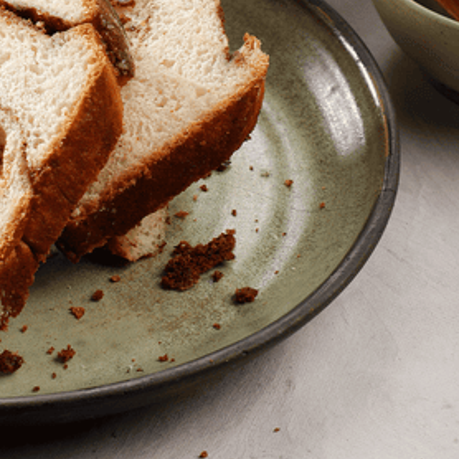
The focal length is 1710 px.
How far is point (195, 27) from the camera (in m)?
0.513
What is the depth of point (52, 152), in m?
0.455
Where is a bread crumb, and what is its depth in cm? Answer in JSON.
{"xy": [197, 261], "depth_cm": 47.3}
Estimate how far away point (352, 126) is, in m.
0.502
